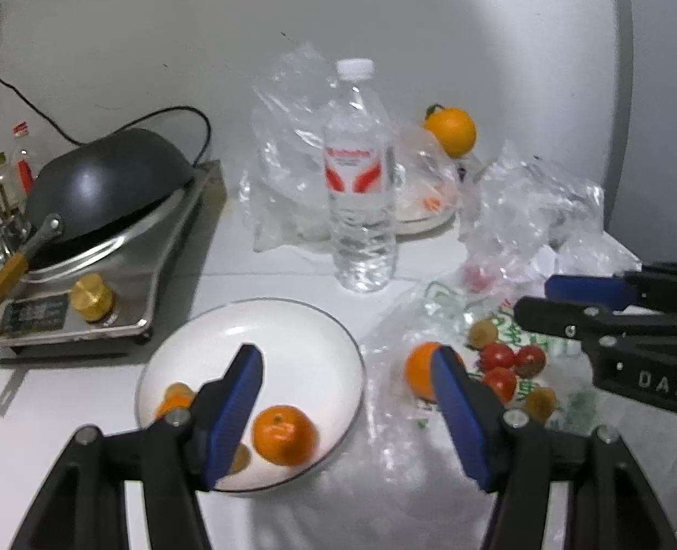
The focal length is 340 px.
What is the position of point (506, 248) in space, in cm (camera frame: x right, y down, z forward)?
(16.4, -2.6, 29.6)

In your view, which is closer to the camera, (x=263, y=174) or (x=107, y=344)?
(x=107, y=344)

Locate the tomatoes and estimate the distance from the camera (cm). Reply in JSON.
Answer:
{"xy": [508, 363], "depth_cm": 23.4}

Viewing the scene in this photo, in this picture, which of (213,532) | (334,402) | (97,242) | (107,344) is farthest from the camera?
(97,242)

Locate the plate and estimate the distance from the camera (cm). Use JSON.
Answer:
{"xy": [291, 330], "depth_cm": 28.9}

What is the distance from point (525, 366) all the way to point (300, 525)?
0.663 feet

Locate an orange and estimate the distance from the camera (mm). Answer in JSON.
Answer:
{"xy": [284, 434], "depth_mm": 183}

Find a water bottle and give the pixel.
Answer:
(360,188)

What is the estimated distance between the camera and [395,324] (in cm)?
24.3

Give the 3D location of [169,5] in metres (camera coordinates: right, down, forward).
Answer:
(-0.315, -0.492, 0.401)

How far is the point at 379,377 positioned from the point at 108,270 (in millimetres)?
278

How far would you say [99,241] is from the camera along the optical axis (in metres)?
0.307

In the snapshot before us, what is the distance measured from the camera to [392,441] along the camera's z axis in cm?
20.5

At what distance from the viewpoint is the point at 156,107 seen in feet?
1.679

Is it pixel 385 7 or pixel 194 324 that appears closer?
pixel 194 324

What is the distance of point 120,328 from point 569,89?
93.6 cm

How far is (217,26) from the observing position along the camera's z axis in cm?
44.7

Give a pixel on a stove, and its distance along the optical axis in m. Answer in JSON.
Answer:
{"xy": [128, 266], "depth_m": 0.283}

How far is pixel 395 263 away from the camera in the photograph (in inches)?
15.41

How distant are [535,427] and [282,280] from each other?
1.109 feet

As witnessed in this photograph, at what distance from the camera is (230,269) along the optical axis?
40.7cm

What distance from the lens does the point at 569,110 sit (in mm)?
590

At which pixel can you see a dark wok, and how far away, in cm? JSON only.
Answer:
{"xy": [107, 183], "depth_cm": 33.4}
